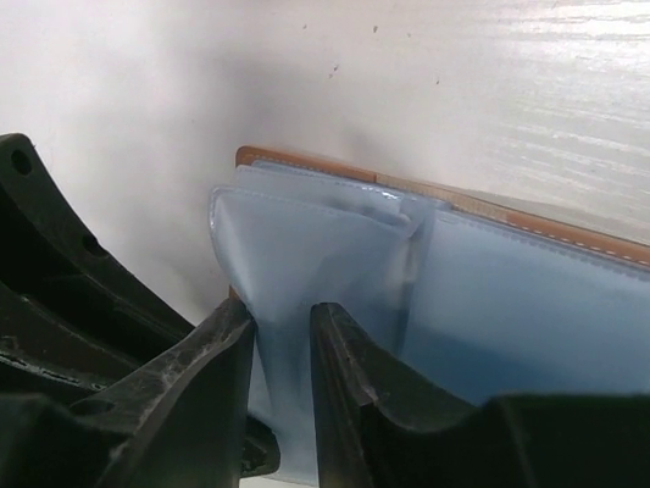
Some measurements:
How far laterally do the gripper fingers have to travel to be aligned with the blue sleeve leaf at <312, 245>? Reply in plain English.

9 mm to the right or so.

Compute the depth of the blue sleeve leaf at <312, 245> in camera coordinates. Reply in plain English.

134 mm, roughly.

